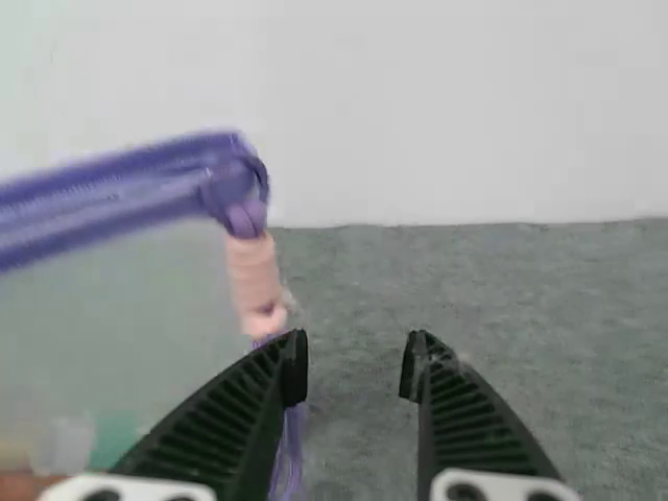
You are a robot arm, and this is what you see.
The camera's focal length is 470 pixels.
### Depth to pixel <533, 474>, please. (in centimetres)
It's roughly 7.7 centimetres from the lens.

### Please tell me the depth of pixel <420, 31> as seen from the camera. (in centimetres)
Looks like 43.4 centimetres.

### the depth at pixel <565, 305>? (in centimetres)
Maybe 43.2 centimetres.

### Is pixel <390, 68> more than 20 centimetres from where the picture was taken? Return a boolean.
true

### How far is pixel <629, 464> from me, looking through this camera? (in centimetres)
The camera is 29.7 centimetres from pixel <629, 464>.

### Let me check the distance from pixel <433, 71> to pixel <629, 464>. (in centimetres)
Looks like 35.8 centimetres.

